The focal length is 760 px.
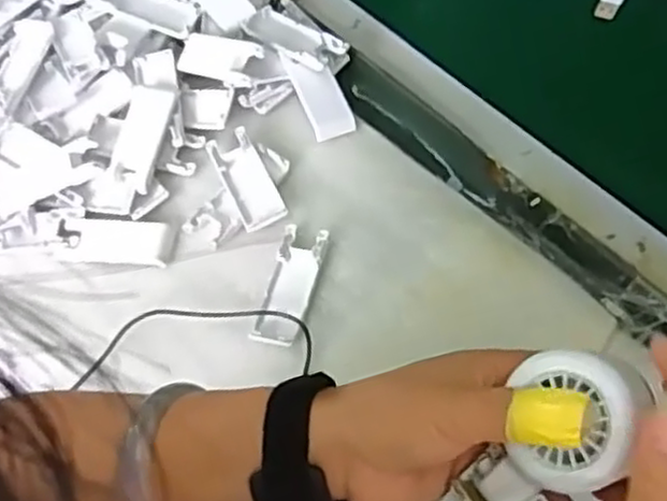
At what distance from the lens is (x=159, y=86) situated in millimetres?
722

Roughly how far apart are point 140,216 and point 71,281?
0.083 m

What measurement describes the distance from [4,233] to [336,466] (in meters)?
0.484

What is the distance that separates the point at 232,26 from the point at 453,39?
0.750 feet

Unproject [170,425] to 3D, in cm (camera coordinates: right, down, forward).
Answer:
(-7.4, 8.0, 36.0)

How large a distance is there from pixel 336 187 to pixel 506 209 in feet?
0.493

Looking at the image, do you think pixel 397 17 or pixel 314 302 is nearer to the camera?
pixel 314 302

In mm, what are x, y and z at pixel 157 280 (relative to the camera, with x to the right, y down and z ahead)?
(-152, 25, 684)

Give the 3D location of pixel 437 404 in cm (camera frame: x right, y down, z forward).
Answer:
(4.4, 6.4, 31.7)

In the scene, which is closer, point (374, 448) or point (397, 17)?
point (374, 448)

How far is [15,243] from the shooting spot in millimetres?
705

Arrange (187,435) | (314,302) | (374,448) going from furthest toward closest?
1. (314,302)
2. (187,435)
3. (374,448)

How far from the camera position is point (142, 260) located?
675 mm

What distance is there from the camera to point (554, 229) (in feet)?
2.066

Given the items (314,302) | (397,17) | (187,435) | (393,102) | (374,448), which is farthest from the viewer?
(397,17)

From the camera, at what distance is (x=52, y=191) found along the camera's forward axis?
702 mm

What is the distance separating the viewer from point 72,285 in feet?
2.302

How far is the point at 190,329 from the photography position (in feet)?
2.120

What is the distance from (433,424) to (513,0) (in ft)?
1.909

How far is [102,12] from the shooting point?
0.752 metres

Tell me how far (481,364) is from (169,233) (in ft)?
1.309

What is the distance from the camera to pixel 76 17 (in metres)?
0.757
